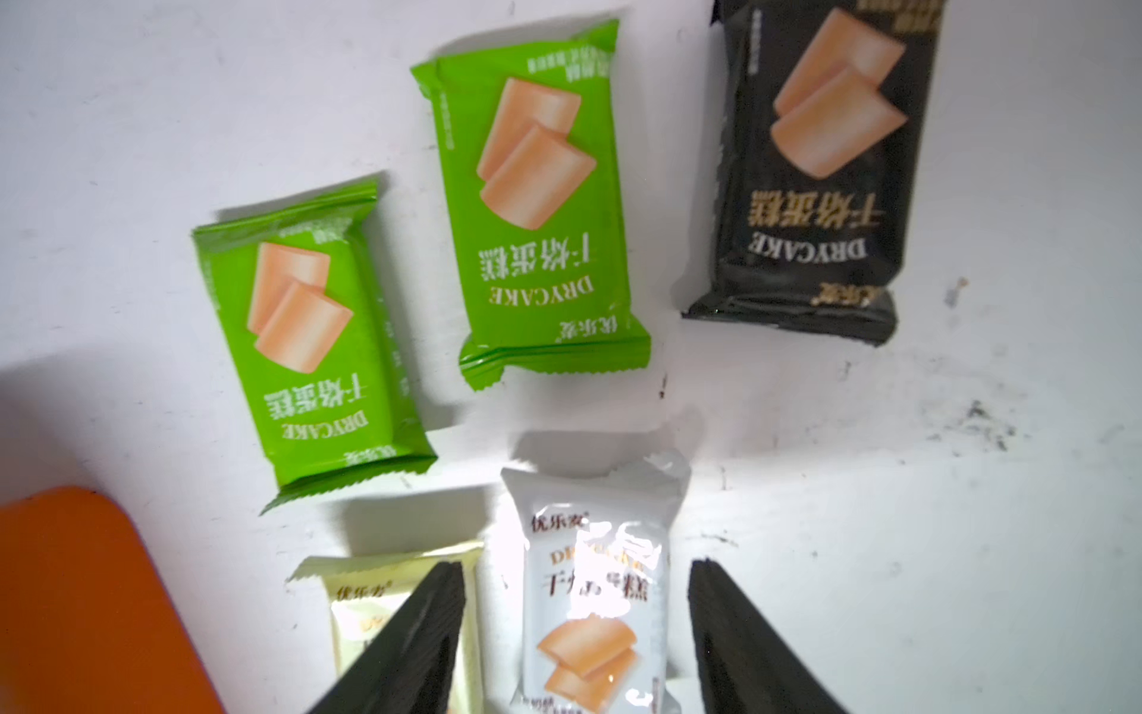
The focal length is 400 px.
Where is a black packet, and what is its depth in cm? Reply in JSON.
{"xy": [818, 162], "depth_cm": 9.4}
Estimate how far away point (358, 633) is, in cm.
12.2
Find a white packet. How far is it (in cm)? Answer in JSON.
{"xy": [596, 524], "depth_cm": 11.2}
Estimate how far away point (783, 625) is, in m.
0.129
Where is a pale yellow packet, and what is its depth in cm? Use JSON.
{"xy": [370, 583], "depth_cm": 12.0}
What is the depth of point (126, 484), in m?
0.136
